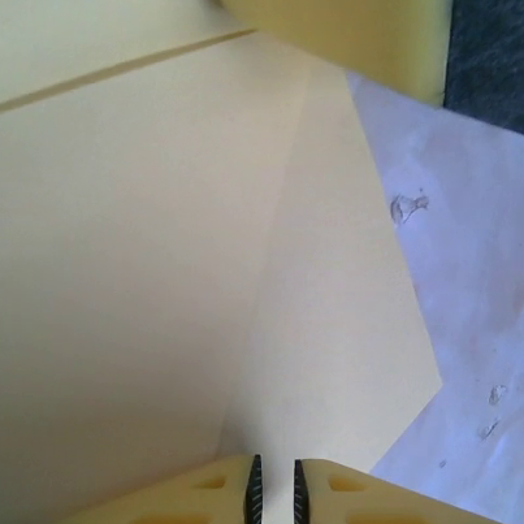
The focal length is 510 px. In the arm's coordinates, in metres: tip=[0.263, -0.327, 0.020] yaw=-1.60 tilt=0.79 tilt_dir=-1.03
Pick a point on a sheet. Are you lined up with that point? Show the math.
Sheet: pixel (126, 304)
Going straight down, the gripper lands at: (258, 472)
Error right in the picture ≈ -0.026 m
Error up in the picture ≈ 0.033 m
Picture right, in the arm's axes = (cos(yaw), sin(yaw)) = (cos(-1.60), sin(-1.60)) = (-0.029, -1.000)
Picture up, in the arm's axes = (-sin(yaw), cos(yaw)) = (1.000, -0.029)
Move = error right · picture right + error up · picture up = -0.026 · (-0.029, -1.000) + 0.033 · (1.000, -0.029) = (0.034, 0.025) m
New position = tip + move = (0.263, -0.327) + (0.034, 0.025) = (0.297, -0.302) m
Distance to move = √(0.034² + 0.025²) = 0.042 m
Lined up (within 0.02 m)? 0.042 ≥ 0.02, so no
